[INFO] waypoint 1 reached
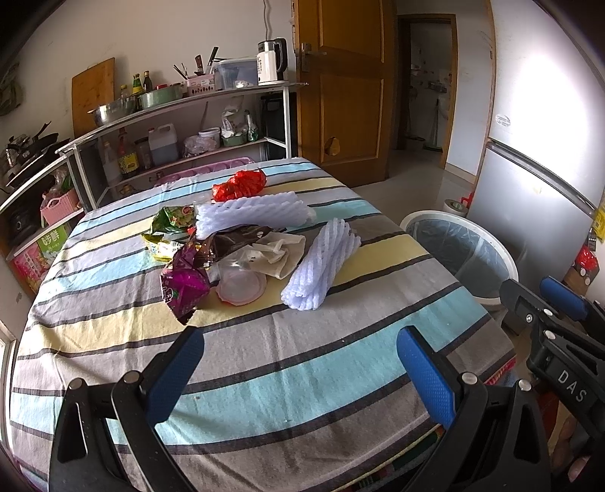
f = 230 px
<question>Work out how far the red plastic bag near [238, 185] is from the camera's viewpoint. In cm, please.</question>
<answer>30.7</answer>
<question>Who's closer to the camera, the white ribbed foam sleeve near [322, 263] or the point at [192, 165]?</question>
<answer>white ribbed foam sleeve near [322, 263]</answer>
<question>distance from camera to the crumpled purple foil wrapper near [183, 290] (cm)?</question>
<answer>18.0</answer>
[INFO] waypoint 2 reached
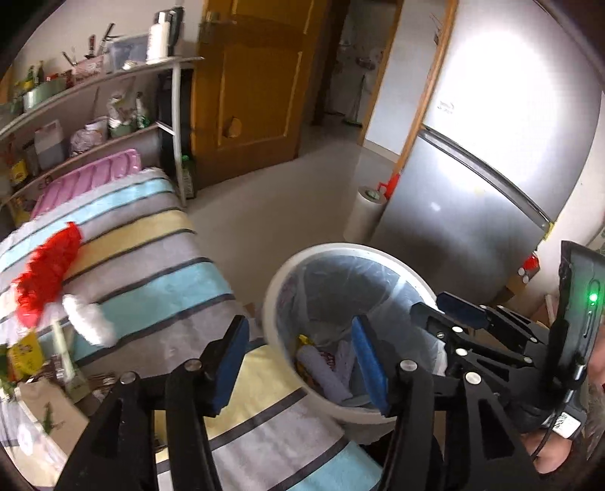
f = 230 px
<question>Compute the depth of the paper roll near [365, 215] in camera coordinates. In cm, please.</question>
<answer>93.1</answer>
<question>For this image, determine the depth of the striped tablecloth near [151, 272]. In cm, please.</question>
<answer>19.5</answer>
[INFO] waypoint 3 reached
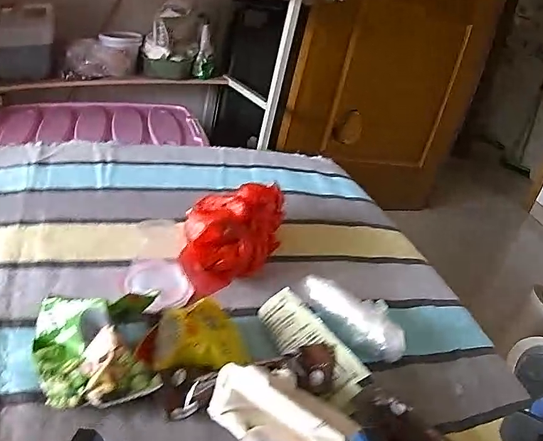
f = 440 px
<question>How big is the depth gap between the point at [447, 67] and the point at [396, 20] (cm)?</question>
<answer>20.1</answer>
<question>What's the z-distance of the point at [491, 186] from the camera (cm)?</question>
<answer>259.9</answer>
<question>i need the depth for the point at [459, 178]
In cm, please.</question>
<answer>246.1</answer>
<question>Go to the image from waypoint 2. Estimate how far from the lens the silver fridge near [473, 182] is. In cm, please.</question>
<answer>47.2</answer>
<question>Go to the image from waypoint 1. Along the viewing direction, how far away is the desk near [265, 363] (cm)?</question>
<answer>16.0</answer>
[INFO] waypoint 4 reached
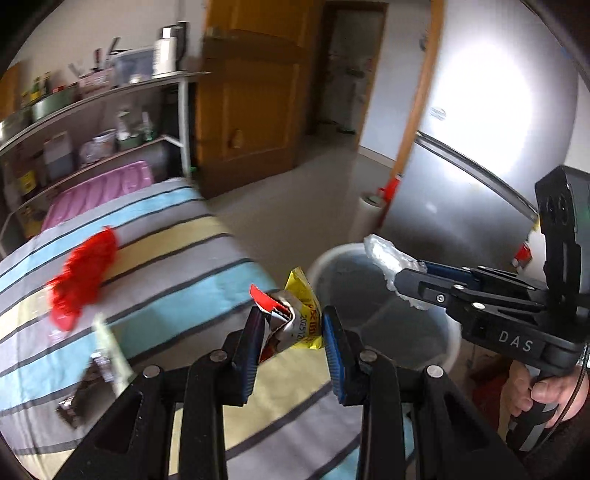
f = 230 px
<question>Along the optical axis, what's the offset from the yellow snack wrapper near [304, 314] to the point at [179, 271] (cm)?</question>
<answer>11.4</answer>
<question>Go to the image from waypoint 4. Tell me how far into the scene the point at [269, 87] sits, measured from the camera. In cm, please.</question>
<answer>104.9</answer>
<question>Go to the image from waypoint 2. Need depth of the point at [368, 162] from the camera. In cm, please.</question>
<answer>194.6</answer>
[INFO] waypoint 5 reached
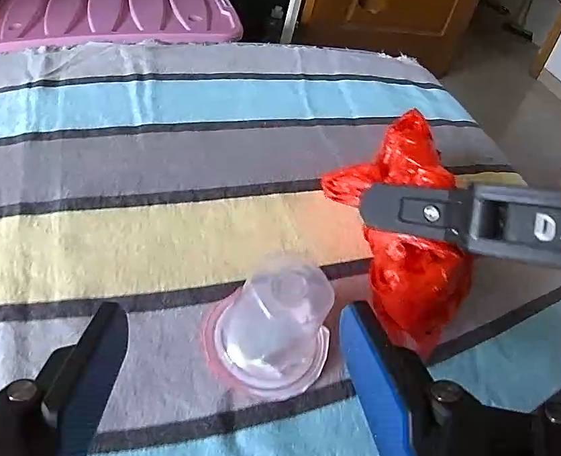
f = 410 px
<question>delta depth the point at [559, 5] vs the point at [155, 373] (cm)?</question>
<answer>237.8</answer>
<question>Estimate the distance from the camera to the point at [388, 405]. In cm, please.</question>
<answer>8.3</answer>
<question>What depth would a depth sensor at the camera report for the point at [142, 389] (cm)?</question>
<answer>13.0</answer>
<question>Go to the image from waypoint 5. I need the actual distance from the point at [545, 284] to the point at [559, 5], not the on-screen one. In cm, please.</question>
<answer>370.6</answer>
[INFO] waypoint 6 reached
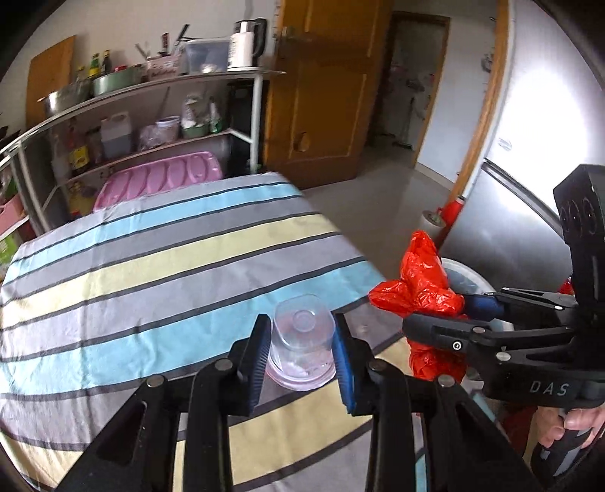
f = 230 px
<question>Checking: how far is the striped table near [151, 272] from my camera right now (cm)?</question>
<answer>22.0</answer>
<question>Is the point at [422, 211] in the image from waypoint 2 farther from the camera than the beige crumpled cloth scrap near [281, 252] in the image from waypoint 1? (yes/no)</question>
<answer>Yes.</answer>
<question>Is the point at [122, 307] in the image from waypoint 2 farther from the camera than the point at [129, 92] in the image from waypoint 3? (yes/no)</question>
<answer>No.</answer>
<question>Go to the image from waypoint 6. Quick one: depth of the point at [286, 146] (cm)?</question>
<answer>115.9</answer>
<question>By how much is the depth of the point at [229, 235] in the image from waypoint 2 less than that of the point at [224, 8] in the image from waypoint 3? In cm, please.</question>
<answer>32.9</answer>
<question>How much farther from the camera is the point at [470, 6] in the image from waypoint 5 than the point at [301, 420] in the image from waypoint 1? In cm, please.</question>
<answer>117.7</answer>
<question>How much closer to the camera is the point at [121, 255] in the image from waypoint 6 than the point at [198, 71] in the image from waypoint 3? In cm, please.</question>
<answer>102.3</answer>
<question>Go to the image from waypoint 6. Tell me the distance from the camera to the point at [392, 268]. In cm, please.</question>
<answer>103.3</answer>
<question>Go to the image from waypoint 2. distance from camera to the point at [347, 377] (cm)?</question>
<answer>34.6</answer>
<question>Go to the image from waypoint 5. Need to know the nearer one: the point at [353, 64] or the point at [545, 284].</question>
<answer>point at [545, 284]</answer>
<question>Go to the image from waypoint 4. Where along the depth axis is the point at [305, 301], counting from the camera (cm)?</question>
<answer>11.4</answer>
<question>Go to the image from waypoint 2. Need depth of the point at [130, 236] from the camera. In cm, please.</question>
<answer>21.9</answer>
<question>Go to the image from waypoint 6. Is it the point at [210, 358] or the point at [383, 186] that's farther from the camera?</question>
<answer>point at [383, 186]</answer>
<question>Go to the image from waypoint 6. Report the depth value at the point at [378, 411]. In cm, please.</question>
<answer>5.7</answer>
